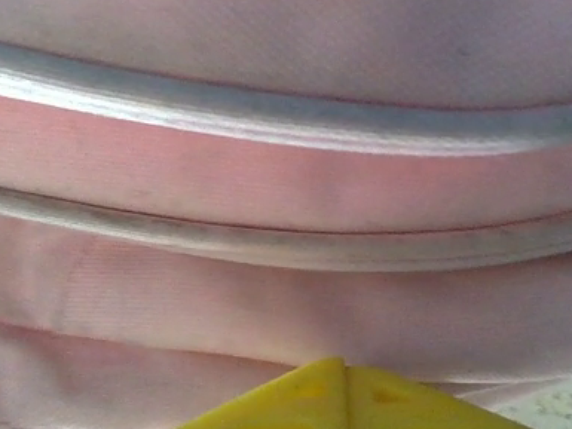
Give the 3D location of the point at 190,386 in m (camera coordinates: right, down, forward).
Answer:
(-0.018, 0.034, 0.119)

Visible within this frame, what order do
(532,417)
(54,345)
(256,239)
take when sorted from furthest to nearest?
(532,417) → (54,345) → (256,239)

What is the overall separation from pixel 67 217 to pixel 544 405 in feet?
0.462

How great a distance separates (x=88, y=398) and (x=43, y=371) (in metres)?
0.010

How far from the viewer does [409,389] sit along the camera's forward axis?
0.261 ft

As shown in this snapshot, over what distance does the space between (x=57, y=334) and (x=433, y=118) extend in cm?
8.7

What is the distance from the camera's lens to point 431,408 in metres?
0.074

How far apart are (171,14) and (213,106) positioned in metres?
0.014

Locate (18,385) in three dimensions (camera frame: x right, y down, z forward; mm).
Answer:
(-54, 34, 125)

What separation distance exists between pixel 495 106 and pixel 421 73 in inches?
0.44

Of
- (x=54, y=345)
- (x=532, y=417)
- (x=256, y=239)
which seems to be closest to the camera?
(x=256, y=239)

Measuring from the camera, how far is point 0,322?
0.124 metres

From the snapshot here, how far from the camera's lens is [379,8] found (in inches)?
3.06

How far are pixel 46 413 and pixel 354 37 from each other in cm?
9.8

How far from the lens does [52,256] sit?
115 mm

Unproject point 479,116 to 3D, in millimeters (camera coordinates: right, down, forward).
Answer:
(27, -14, 78)

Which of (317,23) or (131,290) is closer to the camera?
(317,23)

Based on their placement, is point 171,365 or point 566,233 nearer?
point 566,233

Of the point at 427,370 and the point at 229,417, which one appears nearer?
the point at 229,417

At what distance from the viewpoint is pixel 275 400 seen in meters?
0.079

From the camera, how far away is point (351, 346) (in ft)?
0.342

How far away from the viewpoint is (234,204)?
9.9 centimetres

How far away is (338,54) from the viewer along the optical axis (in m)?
0.080
